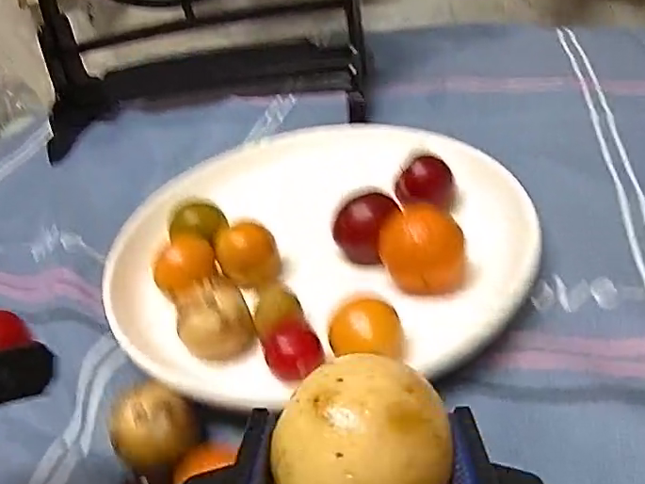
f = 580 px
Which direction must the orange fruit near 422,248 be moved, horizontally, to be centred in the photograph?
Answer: left
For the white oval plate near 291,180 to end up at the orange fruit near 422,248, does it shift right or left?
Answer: right
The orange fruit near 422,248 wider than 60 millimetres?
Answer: no
